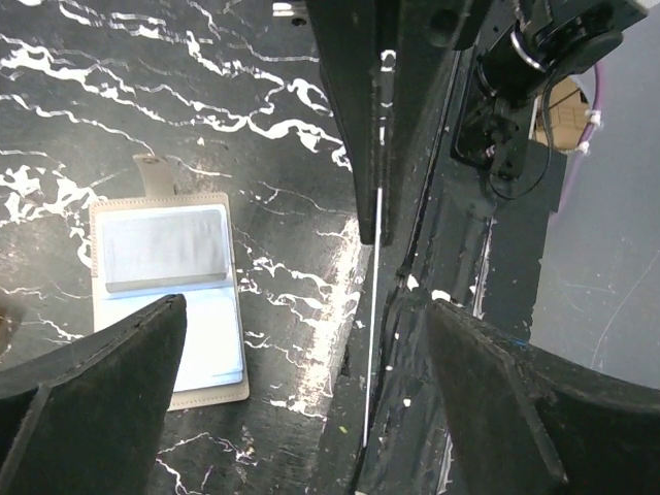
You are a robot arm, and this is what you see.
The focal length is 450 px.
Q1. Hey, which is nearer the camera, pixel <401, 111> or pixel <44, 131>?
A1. pixel <401, 111>

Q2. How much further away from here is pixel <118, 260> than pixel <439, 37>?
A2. 19.5 centimetres

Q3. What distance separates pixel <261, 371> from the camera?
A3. 33.3 centimetres

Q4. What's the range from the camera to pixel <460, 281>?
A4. 39.1 centimetres

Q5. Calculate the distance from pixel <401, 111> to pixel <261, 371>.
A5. 25.0 centimetres

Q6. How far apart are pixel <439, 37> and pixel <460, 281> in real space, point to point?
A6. 29.6 centimetres

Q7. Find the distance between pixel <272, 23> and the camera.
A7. 40.5 centimetres

